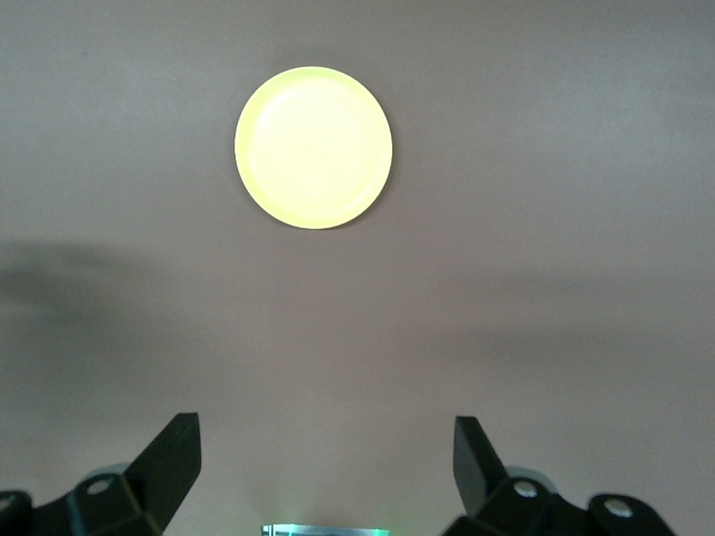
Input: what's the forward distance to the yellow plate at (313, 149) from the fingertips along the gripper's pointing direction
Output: 379 millimetres or so.
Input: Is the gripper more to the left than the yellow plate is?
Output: no
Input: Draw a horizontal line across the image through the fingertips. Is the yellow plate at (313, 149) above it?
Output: Yes.
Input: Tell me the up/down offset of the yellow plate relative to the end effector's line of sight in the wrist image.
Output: Target offset 163 millimetres up.
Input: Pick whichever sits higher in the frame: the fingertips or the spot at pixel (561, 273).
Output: In the frame, the spot at pixel (561, 273) appears higher than the fingertips.
